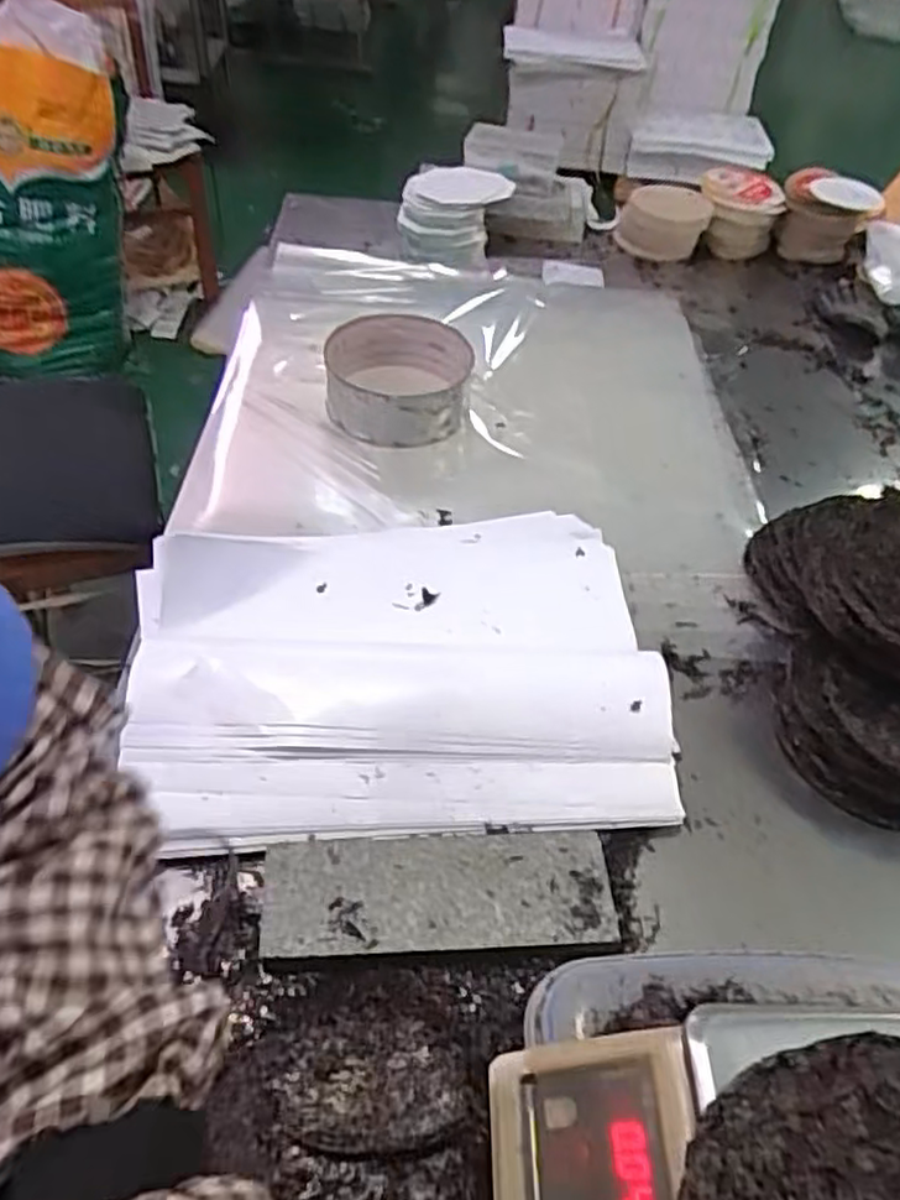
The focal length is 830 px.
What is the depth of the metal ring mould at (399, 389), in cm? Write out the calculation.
Opposite edges: (323, 363), (475, 363)
True span ≈ 21.6 cm
Apparent span = 475 - 323 = 152 px
Depth = focal length * true span / apparent span = 830 * 21.6 / 152 = 117.9 cm
